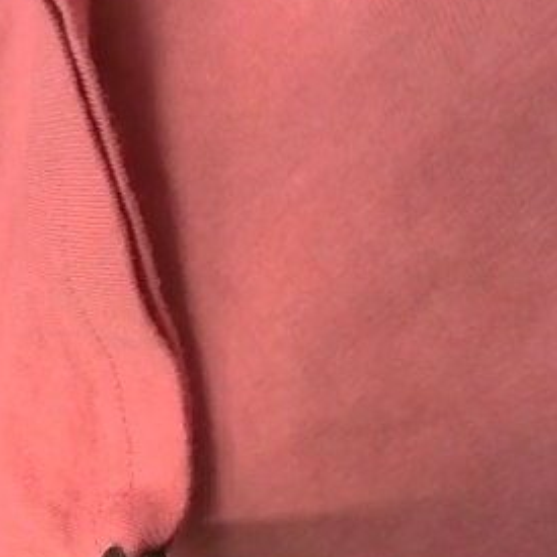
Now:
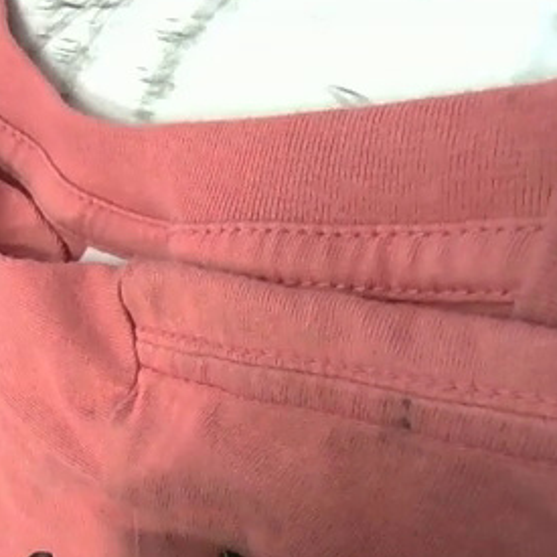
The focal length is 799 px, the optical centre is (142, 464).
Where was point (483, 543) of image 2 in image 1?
out of view
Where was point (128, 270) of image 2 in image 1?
out of view
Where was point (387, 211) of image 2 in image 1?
out of view
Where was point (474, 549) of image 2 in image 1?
out of view
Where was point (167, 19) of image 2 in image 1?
out of view
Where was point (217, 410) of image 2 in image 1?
out of view
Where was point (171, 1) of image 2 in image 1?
out of view
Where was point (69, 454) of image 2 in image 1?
out of view
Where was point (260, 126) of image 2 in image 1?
out of view
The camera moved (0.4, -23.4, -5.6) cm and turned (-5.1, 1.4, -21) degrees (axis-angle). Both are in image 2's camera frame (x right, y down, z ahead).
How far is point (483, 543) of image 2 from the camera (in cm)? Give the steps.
Same point in image 1: out of view, so can't triangulate
Depth by eye: about 11.3 cm
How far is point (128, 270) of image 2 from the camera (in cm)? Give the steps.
Same point in image 1: out of view, so can't triangulate
Depth by eye: about 15.7 cm
